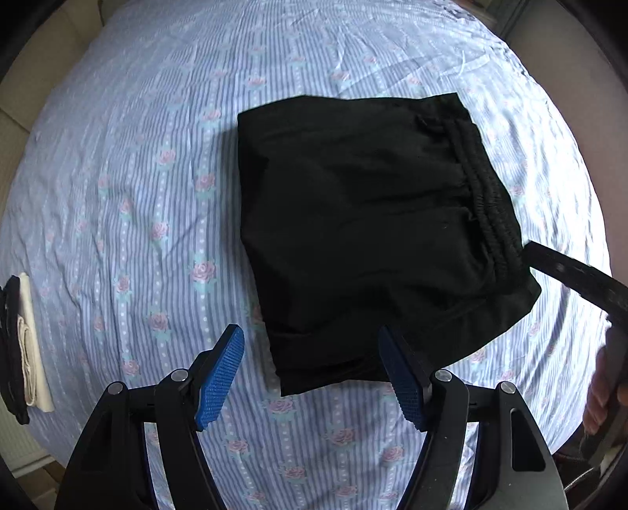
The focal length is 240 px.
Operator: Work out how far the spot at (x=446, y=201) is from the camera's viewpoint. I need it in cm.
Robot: 20.0 centimetres
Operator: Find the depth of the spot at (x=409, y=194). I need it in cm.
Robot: 19.8 centimetres
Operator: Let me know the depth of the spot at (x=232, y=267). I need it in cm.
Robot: 19.4 centimetres
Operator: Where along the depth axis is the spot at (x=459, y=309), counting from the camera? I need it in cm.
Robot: 18.4 centimetres
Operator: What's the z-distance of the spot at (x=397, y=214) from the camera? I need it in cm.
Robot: 19.6 centimetres
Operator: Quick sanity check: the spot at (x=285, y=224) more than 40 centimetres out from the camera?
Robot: no
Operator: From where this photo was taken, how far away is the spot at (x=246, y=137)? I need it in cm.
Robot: 20.2 centimetres
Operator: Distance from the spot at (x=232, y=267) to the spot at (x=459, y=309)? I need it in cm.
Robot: 20.3 centimetres
